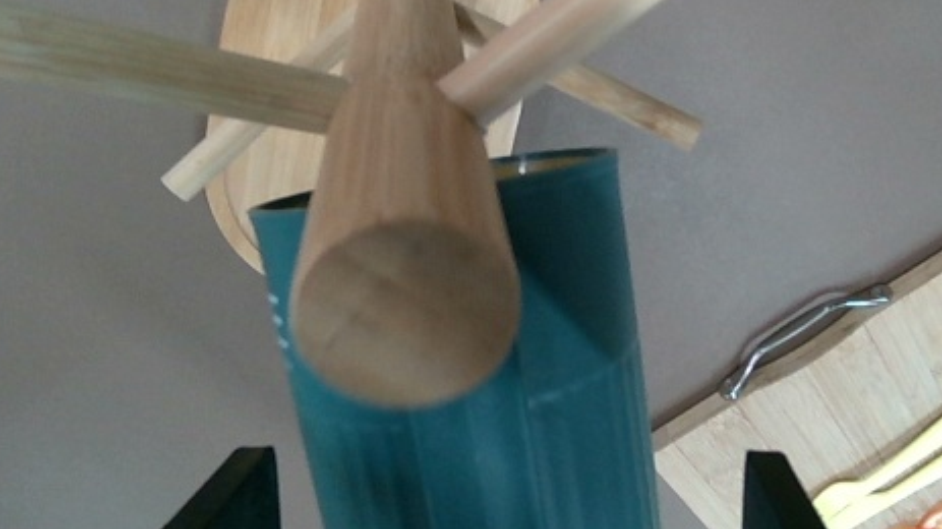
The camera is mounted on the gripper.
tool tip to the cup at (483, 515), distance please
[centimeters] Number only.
4.0
